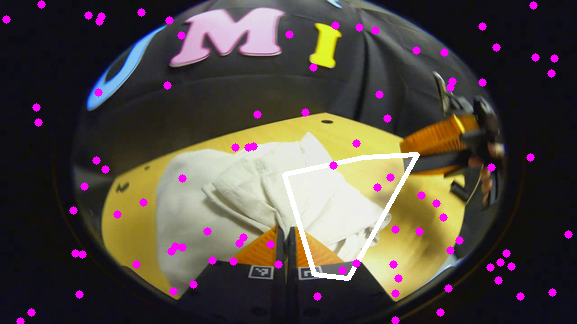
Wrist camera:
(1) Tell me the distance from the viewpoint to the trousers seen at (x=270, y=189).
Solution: 15.8 centimeters
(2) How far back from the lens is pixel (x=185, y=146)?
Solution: 41.2 centimeters
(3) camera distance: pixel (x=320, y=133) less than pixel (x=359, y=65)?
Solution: yep
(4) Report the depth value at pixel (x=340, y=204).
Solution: 16.9 centimeters
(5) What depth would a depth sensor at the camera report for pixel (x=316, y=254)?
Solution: 8.3 centimeters
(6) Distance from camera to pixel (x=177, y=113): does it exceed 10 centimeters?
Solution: yep
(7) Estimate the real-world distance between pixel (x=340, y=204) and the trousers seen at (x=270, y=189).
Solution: 9.0 centimeters
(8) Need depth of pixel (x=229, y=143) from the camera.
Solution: 42.0 centimeters
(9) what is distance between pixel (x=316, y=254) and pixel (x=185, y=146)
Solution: 52.7 centimeters
